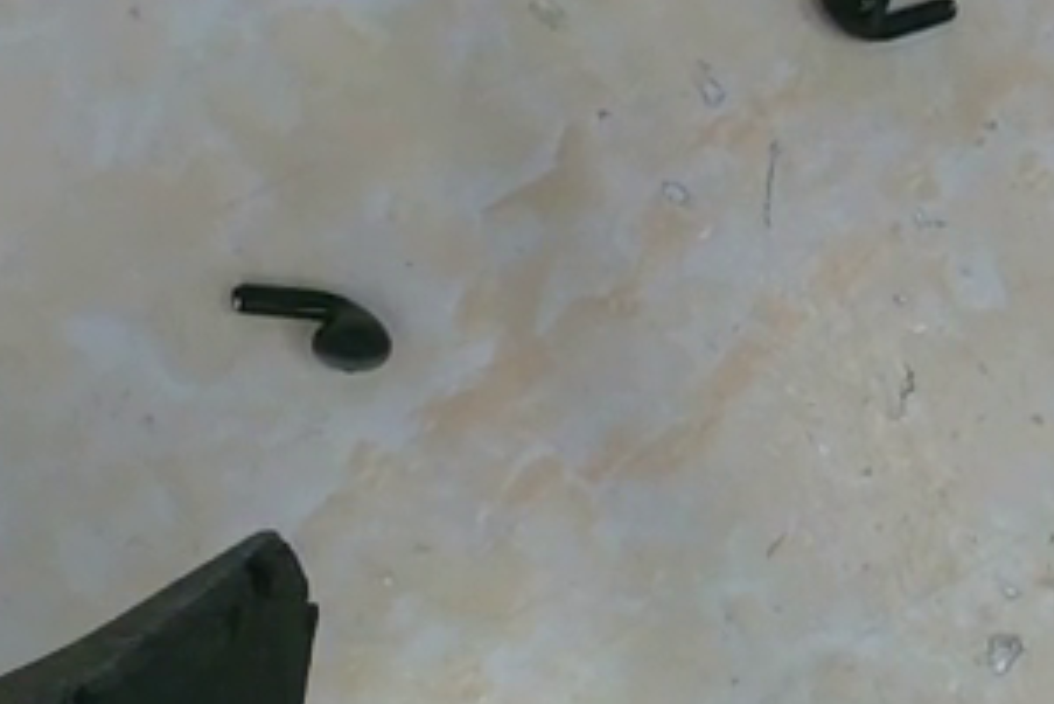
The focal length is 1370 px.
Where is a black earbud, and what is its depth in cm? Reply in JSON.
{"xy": [351, 341], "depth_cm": 27.5}
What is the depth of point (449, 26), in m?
0.287
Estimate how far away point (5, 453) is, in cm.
26.4
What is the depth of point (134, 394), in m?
0.270
